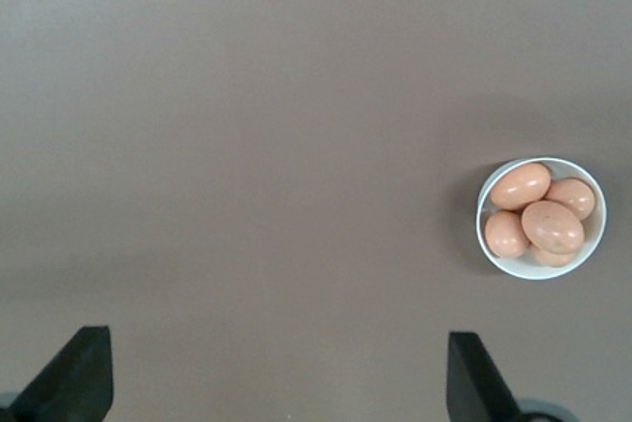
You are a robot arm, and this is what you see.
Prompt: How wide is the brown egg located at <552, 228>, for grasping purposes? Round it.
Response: approx. 5 cm

